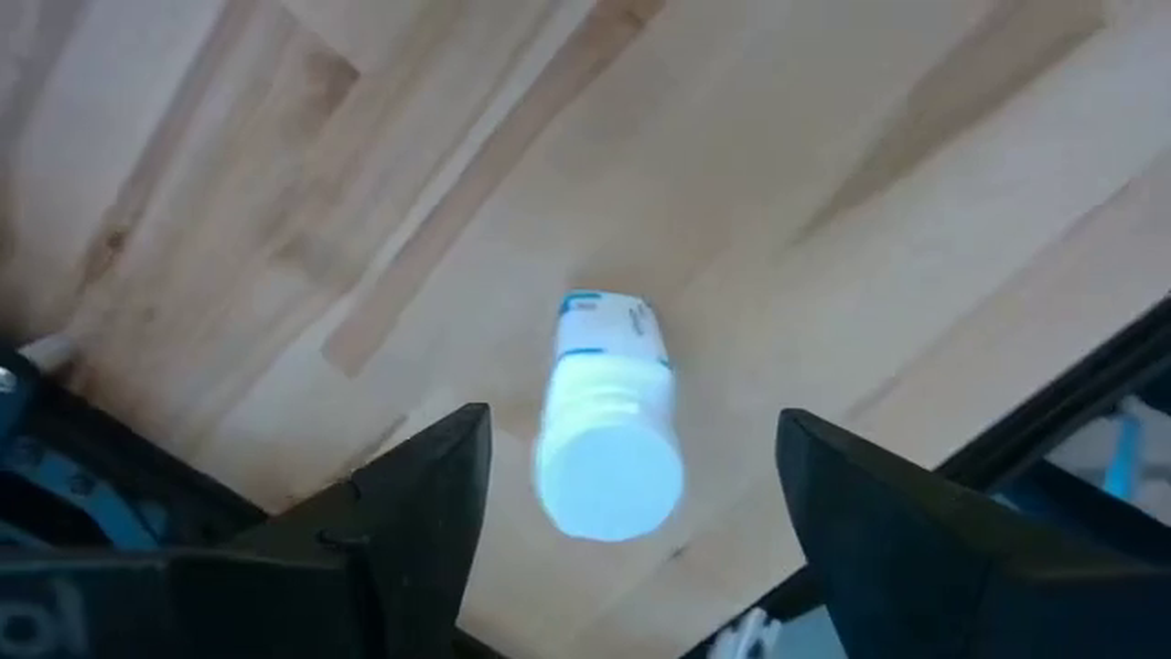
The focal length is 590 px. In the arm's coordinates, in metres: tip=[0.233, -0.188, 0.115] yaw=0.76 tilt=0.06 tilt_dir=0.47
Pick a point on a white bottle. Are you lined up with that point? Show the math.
White bottle: at (608, 420)
Going straight down, the gripper lands at: (599, 271)
Error right in the image ~ -0.004 m
Error up in the image ~ -0.018 m
Image right, in the arm's axes = (cos(yaw), sin(yaw)) = (cos(0.76), sin(0.76)) = (0.725, 0.689)
Image up, in the arm's axes = (-sin(yaw), cos(yaw)) = (-0.689, 0.725)
Move = error right * image right + error up * image up = -0.004 * (0.725, 0.689) + (-0.018) * (-0.689, 0.725) = (0.010, -0.016) m
Goal = tip + move = (0.233, -0.188) + (0.010, -0.016) = (0.243, -0.204) m
Distance to move = sqrt(0.010**2 + (-0.016)**2) = 0.019 m
Lined up (within 0.02 m)? 0.019 < 0.02, so yes
